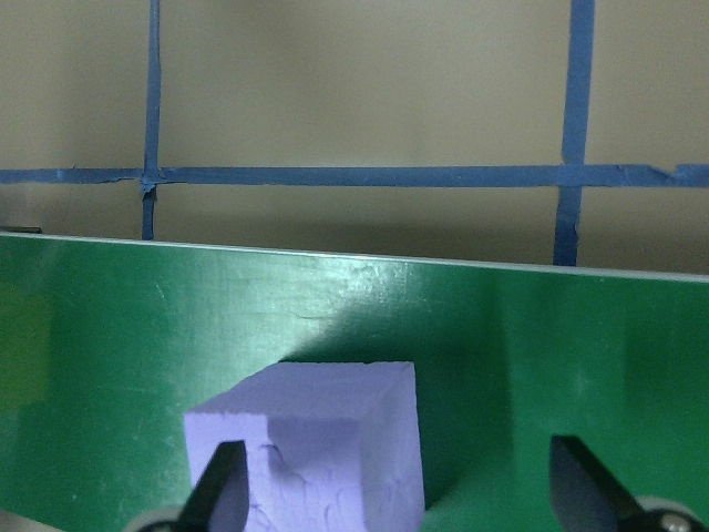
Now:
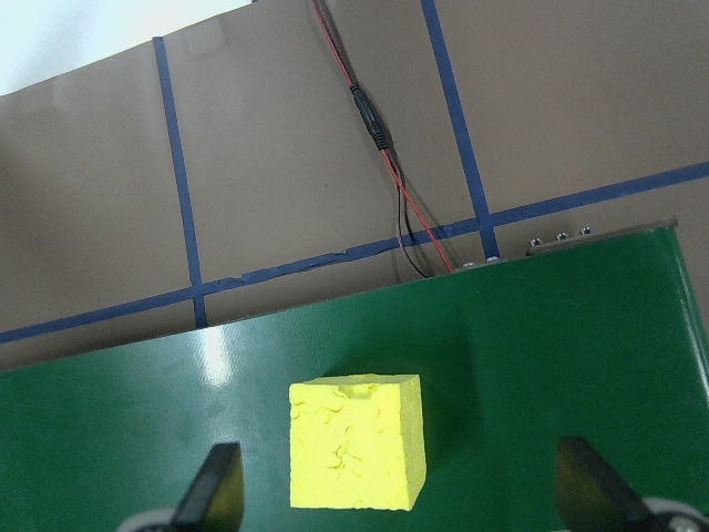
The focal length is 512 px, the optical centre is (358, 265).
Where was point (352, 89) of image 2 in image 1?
out of view
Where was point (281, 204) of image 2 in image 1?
out of view
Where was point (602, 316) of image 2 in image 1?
out of view
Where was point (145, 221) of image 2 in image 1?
[487, 24]
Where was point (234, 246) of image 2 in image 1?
[669, 106]
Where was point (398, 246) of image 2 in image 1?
out of view
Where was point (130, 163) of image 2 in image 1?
out of view
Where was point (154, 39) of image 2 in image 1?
out of view
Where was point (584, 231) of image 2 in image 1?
out of view
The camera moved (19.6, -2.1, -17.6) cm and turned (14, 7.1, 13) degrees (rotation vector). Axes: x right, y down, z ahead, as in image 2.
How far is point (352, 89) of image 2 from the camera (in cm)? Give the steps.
Match in image 1: out of view, so can't triangulate
Depth ≈ 41.2 cm
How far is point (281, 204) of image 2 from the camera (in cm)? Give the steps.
Match in image 1: out of view, so can't triangulate
Depth ≈ 41.9 cm
